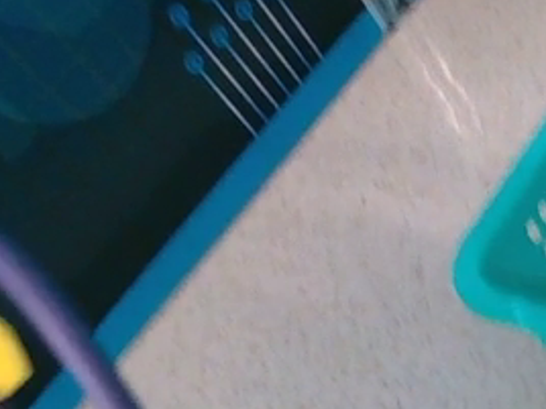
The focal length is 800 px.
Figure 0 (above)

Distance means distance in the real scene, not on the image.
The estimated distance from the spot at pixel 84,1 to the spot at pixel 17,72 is eight centimetres.
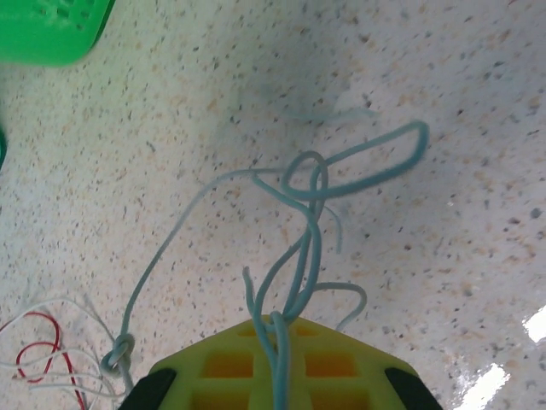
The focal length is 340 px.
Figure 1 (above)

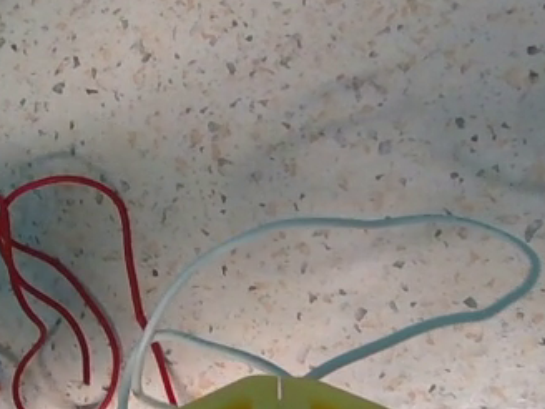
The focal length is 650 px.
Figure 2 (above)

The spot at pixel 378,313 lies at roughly sixteen centimetres from the camera.
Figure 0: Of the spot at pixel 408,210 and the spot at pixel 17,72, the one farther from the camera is the spot at pixel 17,72.
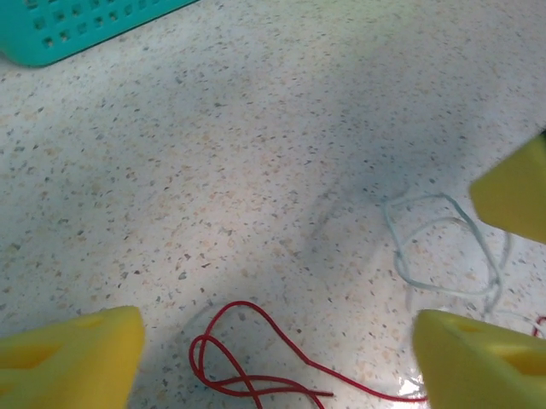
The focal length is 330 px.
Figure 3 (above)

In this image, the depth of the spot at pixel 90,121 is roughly nineteen centimetres.
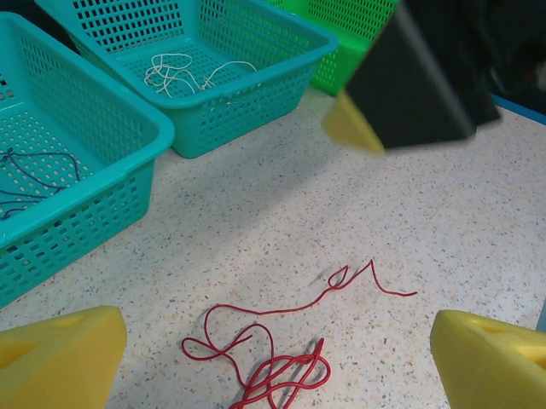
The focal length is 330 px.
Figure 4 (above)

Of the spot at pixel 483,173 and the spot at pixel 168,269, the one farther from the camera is the spot at pixel 483,173.
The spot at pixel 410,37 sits twelve centimetres from the camera.
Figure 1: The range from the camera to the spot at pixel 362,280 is fifteen centimetres.
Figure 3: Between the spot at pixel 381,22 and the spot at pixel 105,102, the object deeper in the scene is the spot at pixel 381,22.
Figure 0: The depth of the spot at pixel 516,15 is sixty-four centimetres.
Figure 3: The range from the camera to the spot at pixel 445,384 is eight centimetres.
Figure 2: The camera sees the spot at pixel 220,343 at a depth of seventeen centimetres.
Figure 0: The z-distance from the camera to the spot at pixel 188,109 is seventy-four centimetres.
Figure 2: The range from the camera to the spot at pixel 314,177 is sixteen centimetres.
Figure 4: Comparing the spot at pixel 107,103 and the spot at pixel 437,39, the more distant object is the spot at pixel 107,103.
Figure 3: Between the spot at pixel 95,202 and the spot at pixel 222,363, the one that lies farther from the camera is the spot at pixel 95,202.
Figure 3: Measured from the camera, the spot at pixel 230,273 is sixteen centimetres away.
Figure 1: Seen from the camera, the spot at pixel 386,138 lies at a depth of fourteen centimetres.
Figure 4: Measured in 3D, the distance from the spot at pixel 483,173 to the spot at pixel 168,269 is forty centimetres.
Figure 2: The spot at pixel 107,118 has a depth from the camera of eighteen centimetres.
